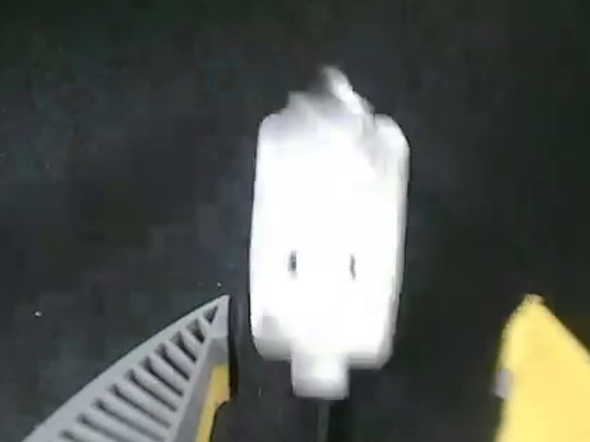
In three-dimensional space, how far apart are the surface at (x=358, y=392) and the white outlet socket at (x=329, y=233) in metres? Round it. Use a full sentence. Answer: From the surface at (x=358, y=392) to the white outlet socket at (x=329, y=233) it is 0.04m.
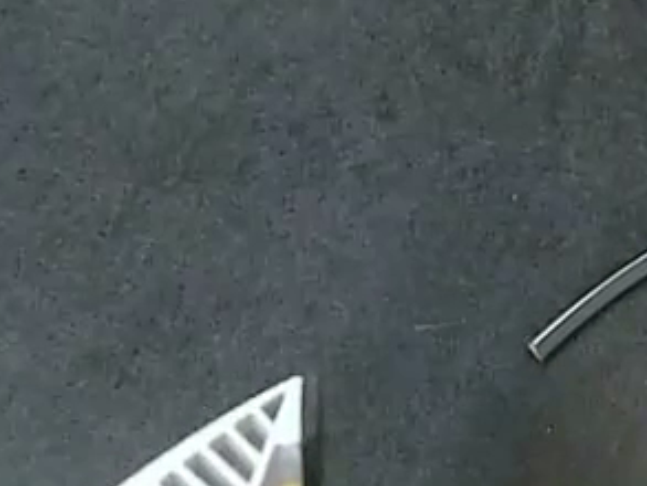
In three-dimensional space, how far apart are the black table at (x=16, y=1) and the surface at (x=407, y=281) in metres? Round it. Use a full sentence. Answer: From the black table at (x=16, y=1) to the surface at (x=407, y=281) it is 0.10m.
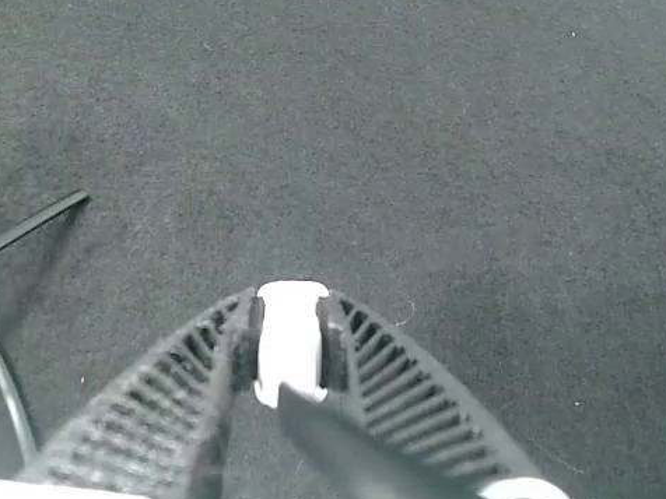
In three-dimensional space, how far apart are the surface at (x=35, y=17) and the small white plug at (x=290, y=352) in metres? Round it. Use a full sentence. Answer: From the surface at (x=35, y=17) to the small white plug at (x=290, y=352) it is 0.22m.
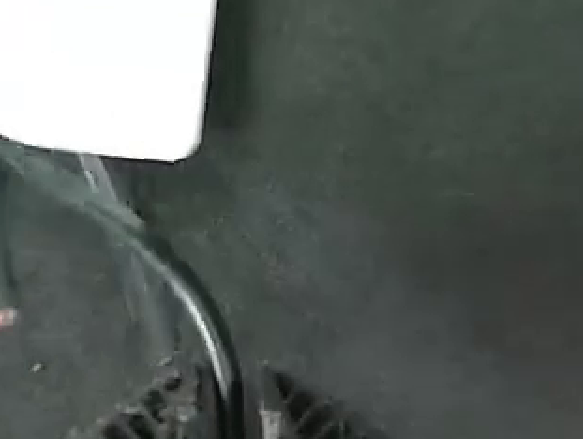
In three-dimensional space, how far apart are the surface at (x=107, y=62) and the surface at (x=122, y=387) in metres? Round it. Use a full sentence. Answer: From the surface at (x=107, y=62) to the surface at (x=122, y=387) it is 0.06m.
